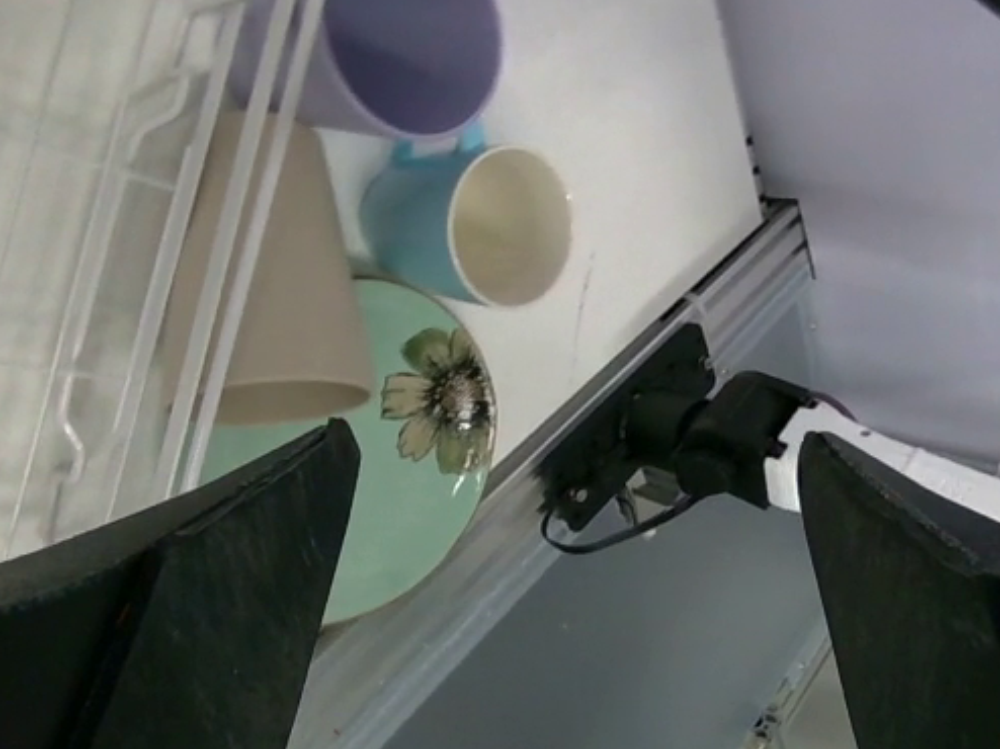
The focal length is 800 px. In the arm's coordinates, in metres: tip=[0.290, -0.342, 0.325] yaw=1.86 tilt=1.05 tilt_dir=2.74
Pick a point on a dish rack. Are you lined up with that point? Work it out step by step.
Dish rack: pixel (98, 39)
Where the gripper would land if lowered straight down: (93, 316)
Offset right in the image ≈ 0.012 m
Offset up in the image ≈ 0.121 m
Image right, in the arm's axes = (cos(yaw), sin(yaw)) = (cos(1.86), sin(1.86)) = (-0.285, 0.958)
Image up, in the arm's axes = (-sin(yaw), cos(yaw)) = (-0.958, -0.285)
Move = offset right * image right + offset up * image up = 0.012 * (-0.285, 0.958) + 0.121 * (-0.958, -0.285) = (-0.119, -0.023) m
New position = tip + move = (0.290, -0.342) + (-0.119, -0.023) = (0.171, -0.365) m
Distance to move = sqrt((-0.119)^2 + (-0.023)^2) = 0.121 m
Lined up (within 0.02 m)? 0.121 >= 0.02, so no
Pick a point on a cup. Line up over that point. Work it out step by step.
Cup: pixel (472, 221)
Where the gripper would land if lowered straight down: (93, 316)
Offset right in the image ≈ 0.179 m
Offset up in the image ≈ 0.044 m
Image right, in the arm's axes = (cos(yaw), sin(yaw)) = (cos(1.86), sin(1.86)) = (-0.285, 0.958)
Image up, in the arm's axes = (-sin(yaw), cos(yaw)) = (-0.958, -0.285)
Move = offset right * image right + offset up * image up = 0.179 * (-0.285, 0.958) + 0.044 * (-0.958, -0.285) = (-0.093, 0.159) m
New position = tip + move = (0.290, -0.342) + (-0.093, 0.159) = (0.197, -0.183) m
Distance to move = sqrt((-0.093)^2 + 0.159^2) = 0.184 m
Lined up already (within 0.02 m)? 0.184 >= 0.02, so no
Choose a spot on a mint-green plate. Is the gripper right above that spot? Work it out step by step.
Mint-green plate: pixel (428, 430)
Where the gripper would land if lowered straight down: (93, 316)
Offset right in the image ≈ 0.178 m
Offset up in the image ≈ -0.084 m
Image right, in the arm's axes = (cos(yaw), sin(yaw)) = (cos(1.86), sin(1.86)) = (-0.285, 0.958)
Image up, in the arm's axes = (-sin(yaw), cos(yaw)) = (-0.958, -0.285)
Move = offset right * image right + offset up * image up = 0.178 * (-0.285, 0.958) + (-0.084) * (-0.958, -0.285) = (0.030, 0.194) m
New position = tip + move = (0.290, -0.342) + (0.030, 0.194) = (0.320, -0.148) m
Distance to move = sqrt(0.030^2 + 0.194^2) = 0.196 m
Lined up (within 0.02 m)? 0.196 >= 0.02, so no
